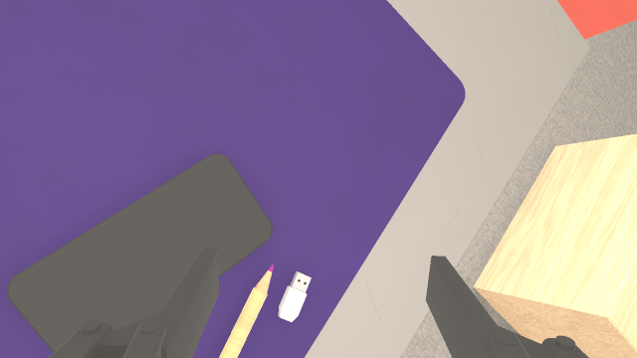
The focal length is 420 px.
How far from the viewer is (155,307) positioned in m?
0.27

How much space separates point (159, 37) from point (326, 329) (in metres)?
0.25

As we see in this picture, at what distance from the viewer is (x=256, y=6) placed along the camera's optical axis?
32.1cm

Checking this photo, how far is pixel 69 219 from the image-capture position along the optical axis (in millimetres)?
262

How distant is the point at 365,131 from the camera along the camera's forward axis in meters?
0.35

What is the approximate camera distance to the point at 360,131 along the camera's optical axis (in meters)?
0.35

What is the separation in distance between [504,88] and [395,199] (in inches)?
6.84

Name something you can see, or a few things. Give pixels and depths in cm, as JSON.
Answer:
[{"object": "phone", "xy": [141, 253], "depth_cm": 26.9}, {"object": "USB stick", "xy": [294, 297], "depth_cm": 30.9}, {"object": "marker", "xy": [247, 317], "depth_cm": 29.1}]

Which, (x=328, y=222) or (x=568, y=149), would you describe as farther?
(x=568, y=149)

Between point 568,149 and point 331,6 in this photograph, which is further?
point 568,149

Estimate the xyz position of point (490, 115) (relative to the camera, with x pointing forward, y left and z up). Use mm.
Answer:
(412, -168, 62)

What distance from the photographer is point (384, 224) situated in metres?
0.35

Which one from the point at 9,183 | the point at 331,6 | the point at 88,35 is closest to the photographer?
the point at 9,183

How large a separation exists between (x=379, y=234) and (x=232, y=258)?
0.413 ft

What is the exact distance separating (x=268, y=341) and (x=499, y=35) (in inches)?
14.26

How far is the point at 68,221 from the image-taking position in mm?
261

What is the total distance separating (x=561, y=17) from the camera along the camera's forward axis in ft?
1.53

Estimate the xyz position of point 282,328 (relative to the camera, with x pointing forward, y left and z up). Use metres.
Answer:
(0.312, 0.027, -0.111)
